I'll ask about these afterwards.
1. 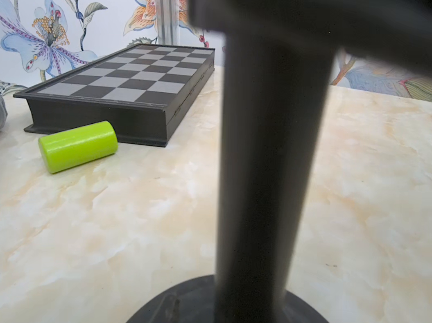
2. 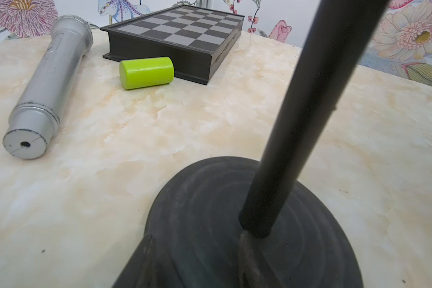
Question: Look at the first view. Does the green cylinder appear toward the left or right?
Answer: left

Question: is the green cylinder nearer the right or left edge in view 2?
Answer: left

